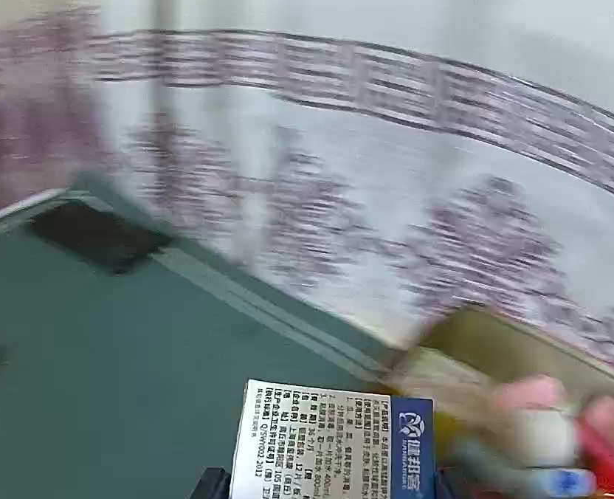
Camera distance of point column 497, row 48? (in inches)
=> The depth is 9 in.
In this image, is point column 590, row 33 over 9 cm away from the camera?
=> Yes
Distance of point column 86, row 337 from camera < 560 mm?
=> Yes
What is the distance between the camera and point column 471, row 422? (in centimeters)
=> I'd estimate 22 cm.
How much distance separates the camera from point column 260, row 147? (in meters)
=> Approximately 0.35 m.
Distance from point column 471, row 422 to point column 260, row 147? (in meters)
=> Around 0.25 m.
